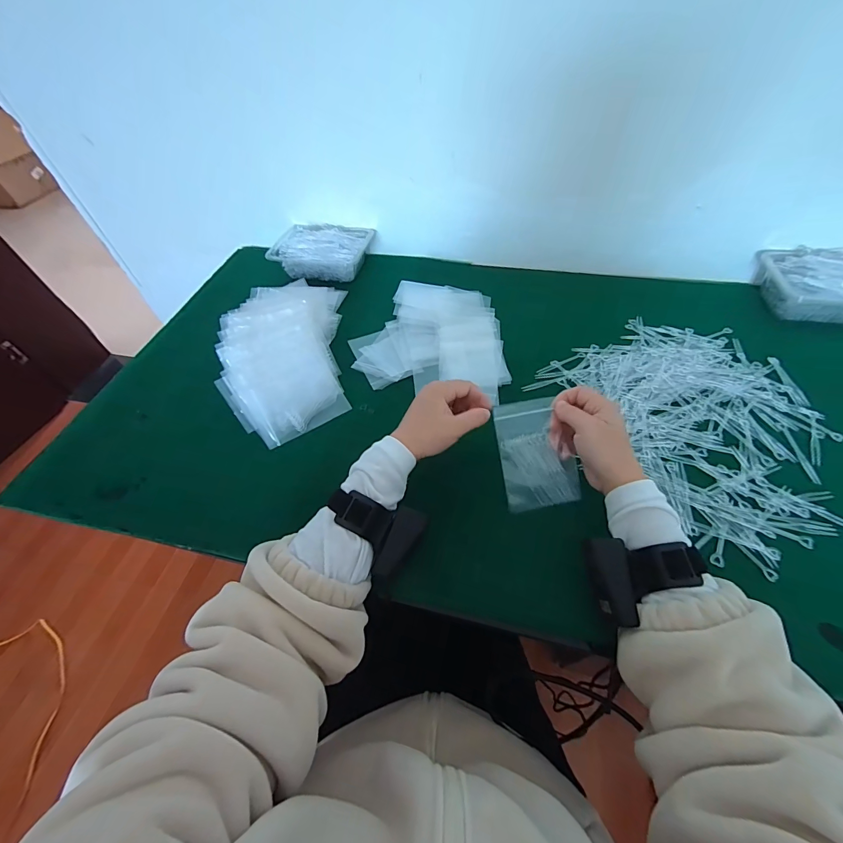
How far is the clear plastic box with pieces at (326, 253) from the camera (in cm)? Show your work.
Edge pixels: (268, 250), (364, 257)
Physical size ≈ 18.3 cm
Size in pixels = √((364 − 268)² + (257 − 250)²) = 96 px
Focal length ≈ 380 px
Distance from the camera = focal length × physical size ÷ size in pixels = 380 × 18.3 ÷ 96 = 72.4 cm
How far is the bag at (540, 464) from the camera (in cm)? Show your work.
Edge pixels: (527, 400), (546, 507)
Physical size ≈ 11.9 cm
Size in pixels = √((546 − 527)² + (507 − 400)²) = 109 px
Distance from the camera = focal length × physical size ÷ size in pixels = 380 × 11.9 ÷ 109 = 41.5 cm
